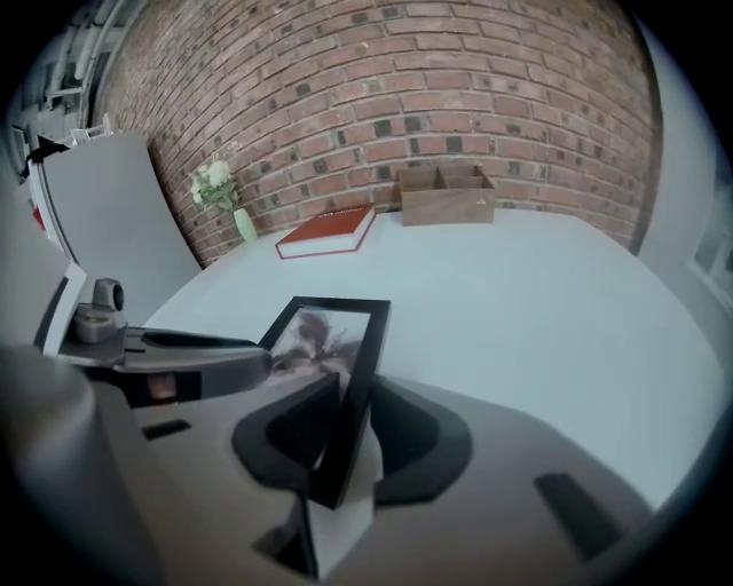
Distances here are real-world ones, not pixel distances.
The distance from point (252,381) to point (380,247) is 26.0 cm.
In this image, the depth of point (308,372) is roughly 12.8 cm.
Depth-wise, of point (252,381) and point (380,247), the nearer is point (252,381).
In terms of distance to the camera, between point (245,381) and point (204,243) the larger belongs to point (204,243).
The z-distance from the camera to point (241,357) is 9.4 cm.
Along the camera's viewing axis, point (306,190) is 48.3 cm out.
The Euclidean distance from point (241,357) to point (245,381) measures 1.7 cm.
